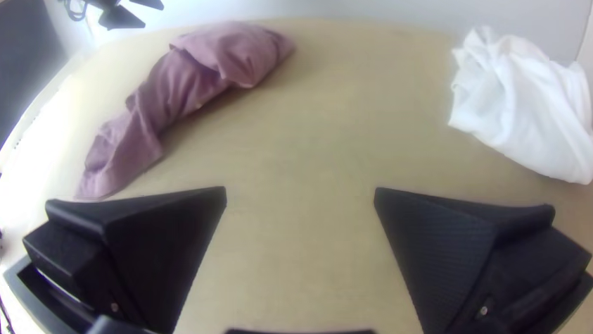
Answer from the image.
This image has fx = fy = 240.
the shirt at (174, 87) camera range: 23.3 centimeters.
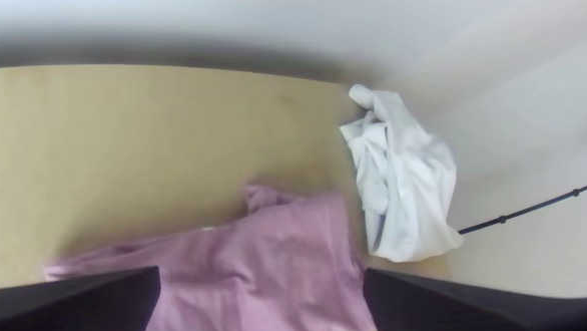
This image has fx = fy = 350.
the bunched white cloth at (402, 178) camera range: 47.1 centimeters.
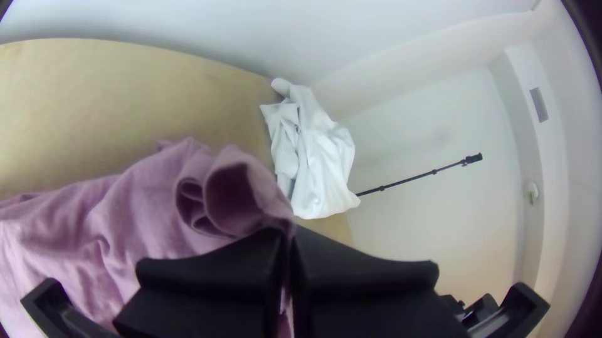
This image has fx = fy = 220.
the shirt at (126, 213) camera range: 13.4 centimeters.
